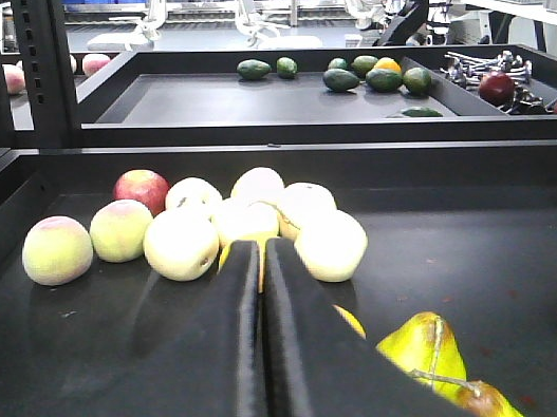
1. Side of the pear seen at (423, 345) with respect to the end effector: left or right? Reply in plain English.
Looks like right.
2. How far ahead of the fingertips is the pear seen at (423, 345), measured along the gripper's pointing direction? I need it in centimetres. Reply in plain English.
Around 21.7 cm forward.
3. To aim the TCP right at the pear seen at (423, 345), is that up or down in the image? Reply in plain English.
In the picture, down.
